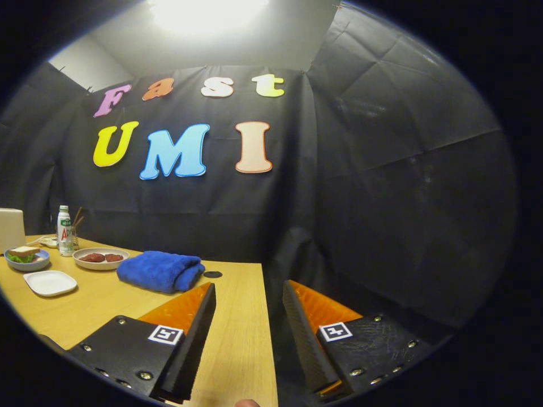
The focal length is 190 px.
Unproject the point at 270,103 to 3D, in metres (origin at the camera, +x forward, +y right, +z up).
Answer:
(0.884, 0.012, 0.635)

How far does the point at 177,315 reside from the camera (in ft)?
0.257

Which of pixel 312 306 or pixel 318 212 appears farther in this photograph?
pixel 318 212

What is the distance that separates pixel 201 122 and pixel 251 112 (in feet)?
0.865

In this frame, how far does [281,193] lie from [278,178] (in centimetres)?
7.5

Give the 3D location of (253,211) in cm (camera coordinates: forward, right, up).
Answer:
(79.5, -7.8, -4.0)

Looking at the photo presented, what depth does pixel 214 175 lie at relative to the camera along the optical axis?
783mm

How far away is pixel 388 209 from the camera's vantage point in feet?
1.632

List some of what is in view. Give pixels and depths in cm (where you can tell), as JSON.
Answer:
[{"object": "white bottle", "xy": [64, 230]}, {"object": "wooden table", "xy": [241, 339], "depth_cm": 20.0}, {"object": "folded blue towel", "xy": [160, 271], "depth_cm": 33.3}, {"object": "cream toaster", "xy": [5, 229]}, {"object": "small blue-grey plate", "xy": [27, 260]}, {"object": "white square tray", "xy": [50, 282]}]

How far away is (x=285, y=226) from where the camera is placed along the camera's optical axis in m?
0.845

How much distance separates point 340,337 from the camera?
0.056m

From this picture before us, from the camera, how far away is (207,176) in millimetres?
778

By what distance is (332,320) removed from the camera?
7.9 centimetres

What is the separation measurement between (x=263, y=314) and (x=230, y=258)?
0.496 m

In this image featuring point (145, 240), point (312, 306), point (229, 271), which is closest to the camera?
point (312, 306)

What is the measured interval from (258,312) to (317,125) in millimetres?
970

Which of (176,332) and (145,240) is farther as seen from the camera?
(145,240)

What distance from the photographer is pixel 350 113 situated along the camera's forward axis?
654 mm
